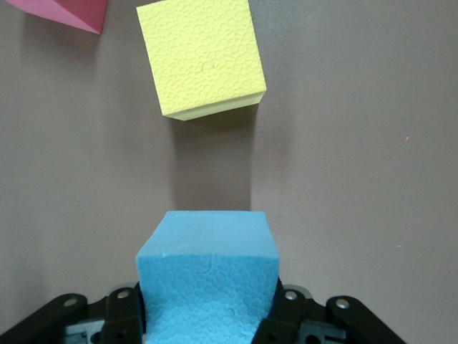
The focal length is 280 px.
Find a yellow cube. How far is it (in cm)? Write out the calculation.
Pixel: (202, 57)
Edge pixels: (150, 66), (256, 41)
Span in pixels = sqrt((256 - 150)^2 + (66 - 41)^2) = 109 px
Actual span ≈ 6.0 cm
Distance from the camera = focal length * actual span / span in pixels = 280 * 6.0 / 109 = 15.4 cm
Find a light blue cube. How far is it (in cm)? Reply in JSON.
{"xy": [207, 276], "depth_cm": 11.3}
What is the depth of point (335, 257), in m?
0.232
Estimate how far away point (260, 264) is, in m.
0.112
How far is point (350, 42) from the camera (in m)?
0.207
